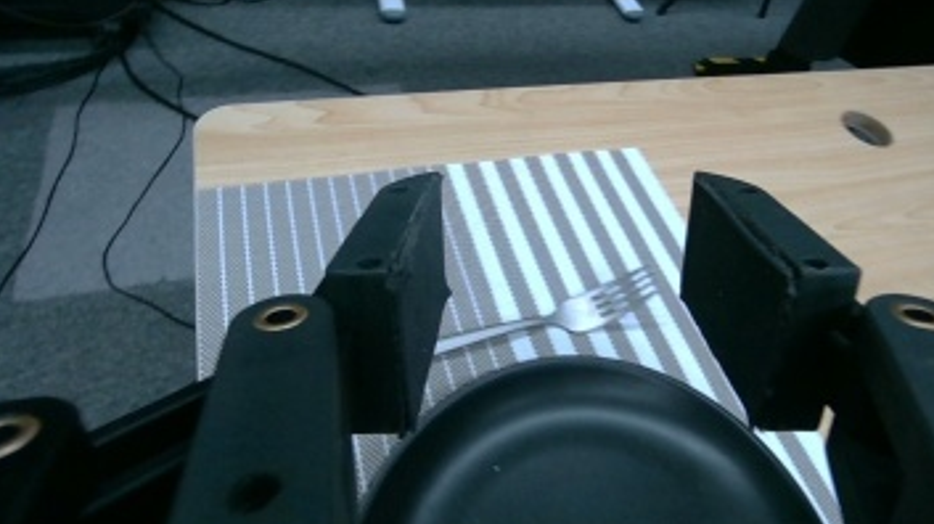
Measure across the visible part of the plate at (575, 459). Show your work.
Physical size ≈ 17.8 cm
Edge pixels: (390, 457), (773, 457)
Size in the image = 773 - 390 = 383 px
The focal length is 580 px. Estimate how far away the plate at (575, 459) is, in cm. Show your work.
Depth = focal length · physical size / size in the image = 580 · 17.8 / 383 = 27.0 cm
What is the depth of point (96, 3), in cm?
122.8
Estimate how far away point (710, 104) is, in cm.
50.2
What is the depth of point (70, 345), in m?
0.90
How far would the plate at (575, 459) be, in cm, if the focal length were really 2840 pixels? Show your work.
Depth = focal length · physical size / size in the image = 2840 · 17.8 / 383 = 132.0 cm
